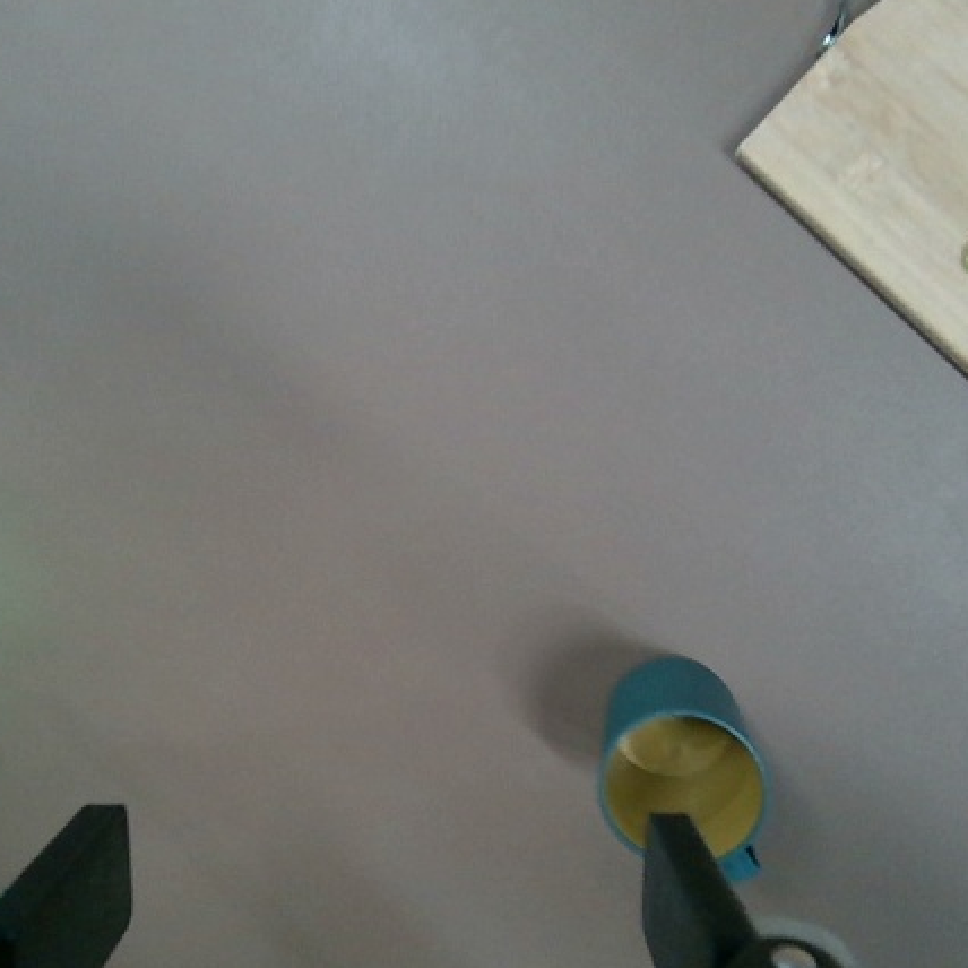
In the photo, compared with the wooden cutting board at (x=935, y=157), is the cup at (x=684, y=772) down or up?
down
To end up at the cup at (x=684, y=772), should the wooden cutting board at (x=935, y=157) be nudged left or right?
left
